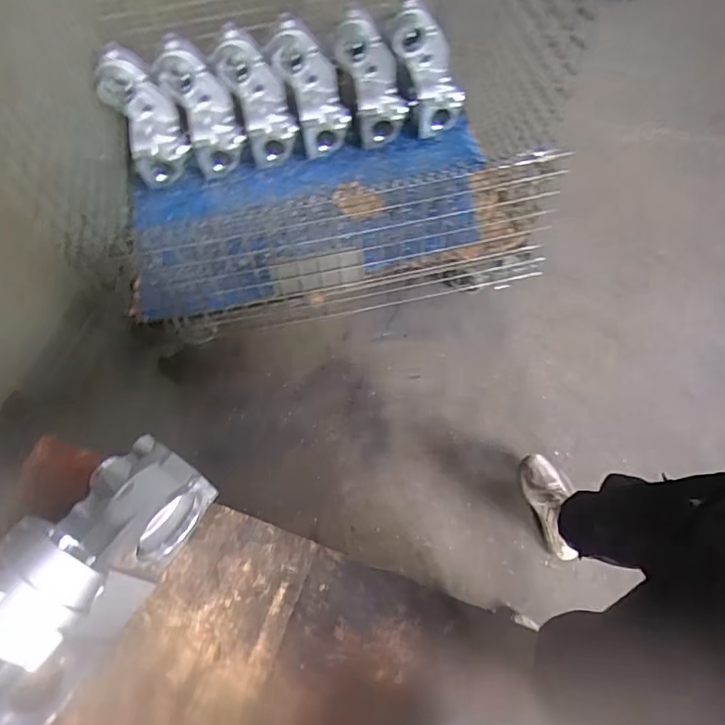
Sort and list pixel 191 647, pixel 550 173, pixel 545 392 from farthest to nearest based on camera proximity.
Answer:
1. pixel 545 392
2. pixel 550 173
3. pixel 191 647

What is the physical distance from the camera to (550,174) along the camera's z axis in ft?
4.109

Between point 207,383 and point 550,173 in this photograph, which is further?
point 207,383

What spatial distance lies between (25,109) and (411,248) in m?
1.108

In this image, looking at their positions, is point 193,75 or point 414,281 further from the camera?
point 193,75

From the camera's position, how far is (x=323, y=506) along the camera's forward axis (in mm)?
1434

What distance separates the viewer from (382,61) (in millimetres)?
1645

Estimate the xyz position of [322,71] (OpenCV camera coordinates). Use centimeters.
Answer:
(-12.7, -93.7, 169.1)

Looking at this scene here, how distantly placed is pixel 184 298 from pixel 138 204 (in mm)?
551

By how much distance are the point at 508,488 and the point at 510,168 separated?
84.0cm

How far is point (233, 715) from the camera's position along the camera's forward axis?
0.755m

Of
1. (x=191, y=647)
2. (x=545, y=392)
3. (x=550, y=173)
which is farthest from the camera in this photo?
(x=545, y=392)

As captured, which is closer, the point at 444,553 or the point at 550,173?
the point at 550,173

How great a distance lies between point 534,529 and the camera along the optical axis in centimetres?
140.7

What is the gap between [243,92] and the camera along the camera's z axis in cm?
171.8

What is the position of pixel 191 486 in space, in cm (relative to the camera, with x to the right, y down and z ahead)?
(-26.1, 18.8, 78.9)

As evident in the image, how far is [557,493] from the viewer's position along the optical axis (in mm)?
1282

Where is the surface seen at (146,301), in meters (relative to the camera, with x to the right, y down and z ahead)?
(-0.572, -0.161, 1.378)

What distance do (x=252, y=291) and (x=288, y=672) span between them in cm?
90.7

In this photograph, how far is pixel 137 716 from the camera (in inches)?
29.83

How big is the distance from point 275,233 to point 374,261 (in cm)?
26.6

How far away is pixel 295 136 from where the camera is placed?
1663mm

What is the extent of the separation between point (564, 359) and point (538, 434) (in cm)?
24.9
